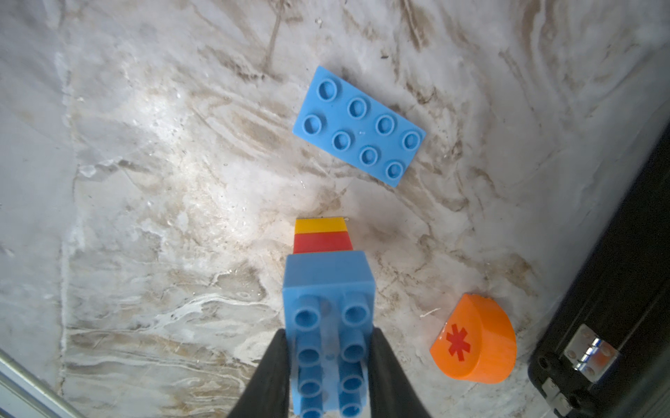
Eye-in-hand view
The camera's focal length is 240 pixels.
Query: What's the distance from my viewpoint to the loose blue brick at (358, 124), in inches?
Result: About 5in
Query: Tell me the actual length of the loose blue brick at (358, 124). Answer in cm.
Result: About 6cm
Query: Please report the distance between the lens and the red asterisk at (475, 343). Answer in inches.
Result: About 7in
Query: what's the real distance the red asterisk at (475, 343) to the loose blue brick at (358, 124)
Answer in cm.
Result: About 17cm
